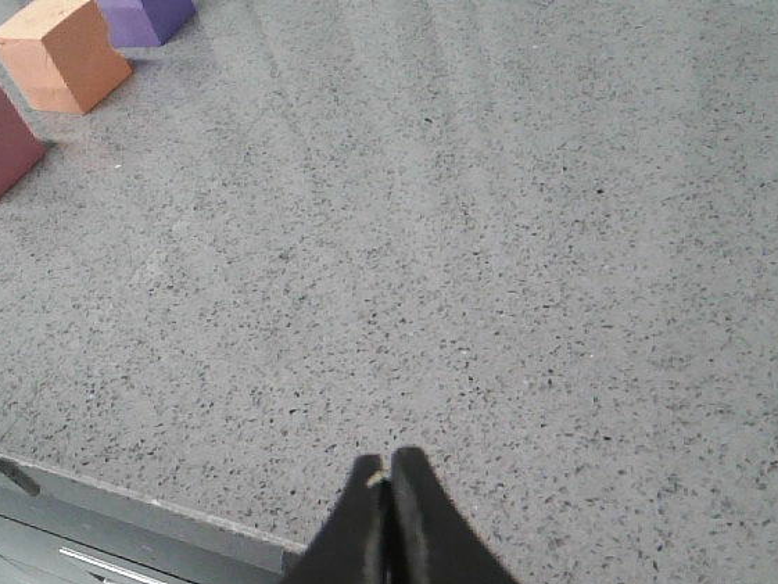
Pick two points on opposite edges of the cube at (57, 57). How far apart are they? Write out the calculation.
Physical size: about 8.2 cm
Endpoints: (18, 84), (105, 25)
Size in pixels = sqrt((105 - 18)^2 + (84 - 25)^2) = 105 px
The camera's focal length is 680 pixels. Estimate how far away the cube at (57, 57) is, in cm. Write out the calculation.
Depth = focal length * physical size / size in pixels = 680 * 8.2 / 105 = 53.1 cm
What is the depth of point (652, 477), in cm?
24.7
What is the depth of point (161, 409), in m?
0.317
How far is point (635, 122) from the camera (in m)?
0.382
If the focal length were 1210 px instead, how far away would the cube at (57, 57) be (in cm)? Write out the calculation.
Depth = focal length * physical size / size in pixels = 1210 * 8.2 / 105 = 94.5 cm
